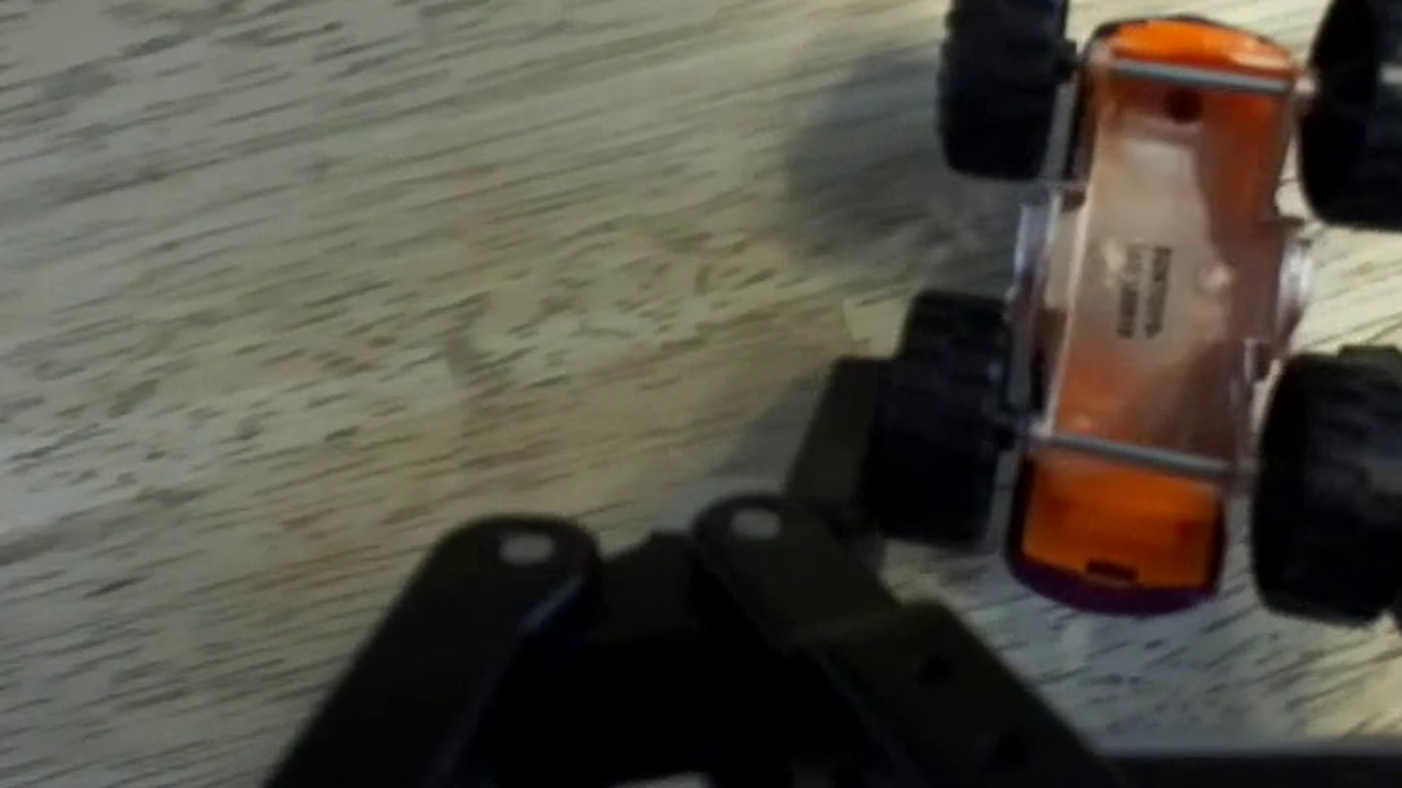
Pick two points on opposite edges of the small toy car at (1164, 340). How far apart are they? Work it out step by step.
Actual size ≈ 6.4 cm
Edge pixels: (1121, 611), (1216, 24)
Size in pixels = √((1216 - 1121)² + (611 - 24)²) = 595 px
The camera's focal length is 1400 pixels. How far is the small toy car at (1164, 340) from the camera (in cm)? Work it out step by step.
Depth = focal length × actual size / size in pixels = 1400 × 6.4 / 595 = 15.1 cm
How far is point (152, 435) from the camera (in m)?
0.173
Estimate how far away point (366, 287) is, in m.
0.175
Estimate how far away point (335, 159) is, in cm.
17.5
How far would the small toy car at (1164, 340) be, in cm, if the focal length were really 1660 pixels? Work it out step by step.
Depth = focal length × actual size / size in pixels = 1660 × 6.4 / 595 = 17.9 cm
